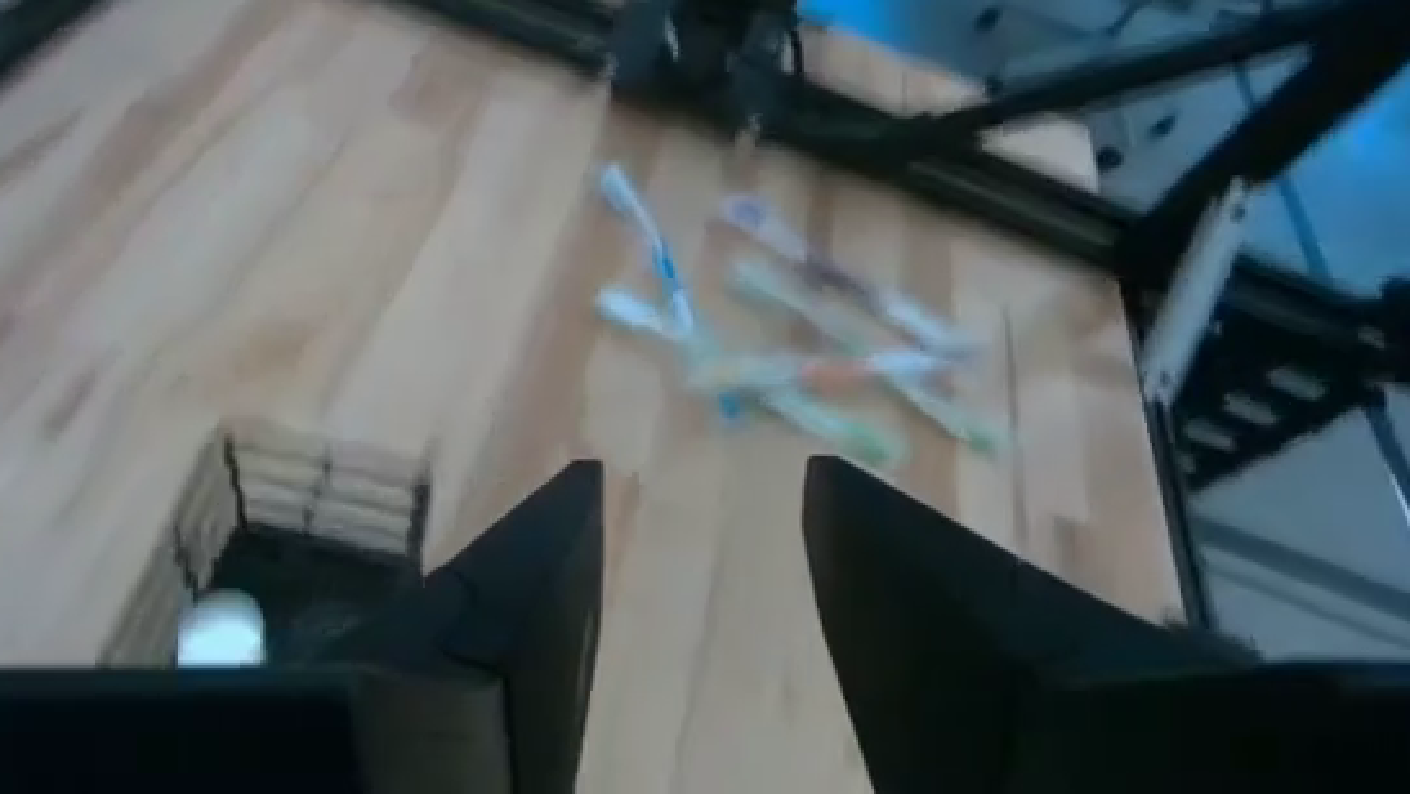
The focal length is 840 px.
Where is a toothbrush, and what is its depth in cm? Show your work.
Position in the image: (748, 215)
Opposite edges: (725, 199), (965, 355)
Apparent size = sqrt((965 - 725)^2 + (355 - 199)^2) = 286 px
Actual size: about 18.5 cm
Depth = focal length * actual size / apparent size = 840 * 18.5 / 286 = 54.3 cm
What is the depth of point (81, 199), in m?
0.427
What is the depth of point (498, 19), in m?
0.589
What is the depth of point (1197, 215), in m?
0.576
